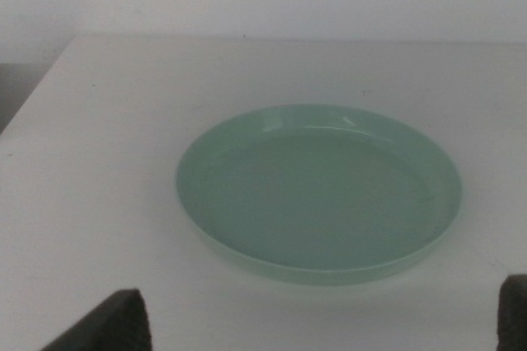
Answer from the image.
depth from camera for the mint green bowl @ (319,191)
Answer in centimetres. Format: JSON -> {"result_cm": 38.0}
